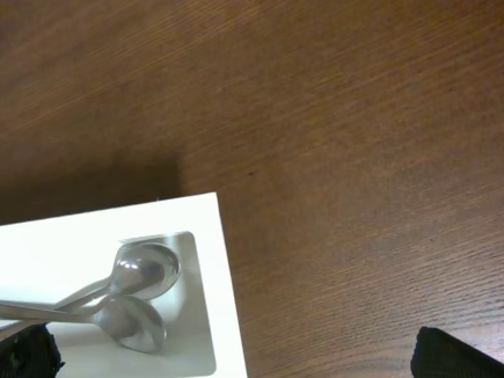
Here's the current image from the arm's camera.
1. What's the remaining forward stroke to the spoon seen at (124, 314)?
Around 0.147 m forward.
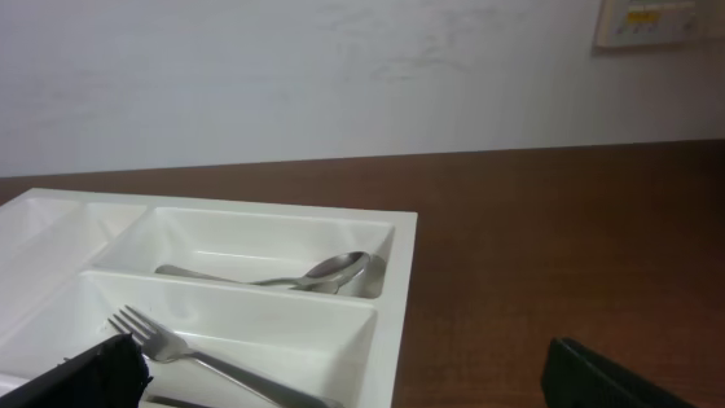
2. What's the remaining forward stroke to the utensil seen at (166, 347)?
Around 0.171 m forward.
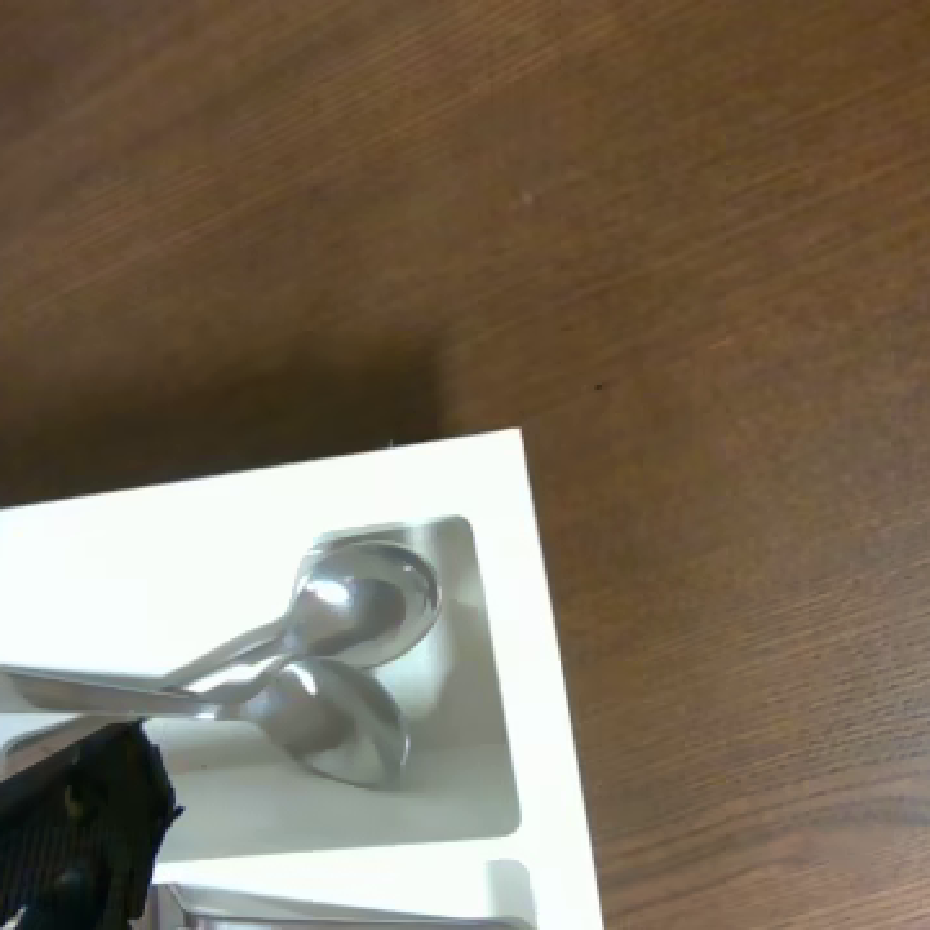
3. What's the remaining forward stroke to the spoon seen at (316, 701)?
Around 0.146 m forward.
